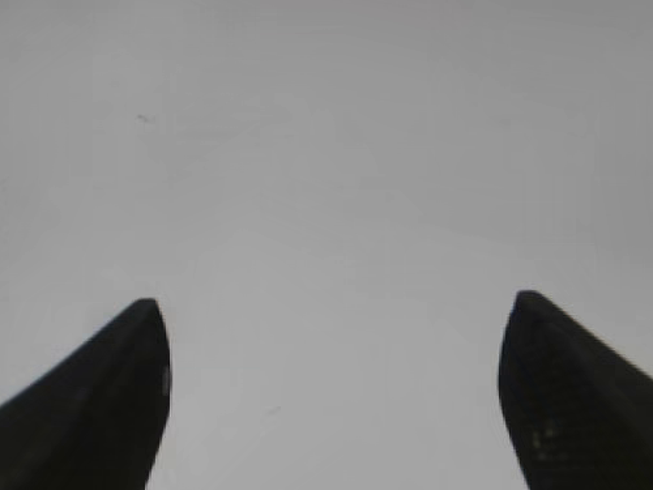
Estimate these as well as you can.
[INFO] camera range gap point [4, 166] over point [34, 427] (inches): 13.0
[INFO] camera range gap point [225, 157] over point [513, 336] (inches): 12.0
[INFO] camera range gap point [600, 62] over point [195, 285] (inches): 4.8
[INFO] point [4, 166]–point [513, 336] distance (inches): 15.0
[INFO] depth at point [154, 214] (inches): 15.4
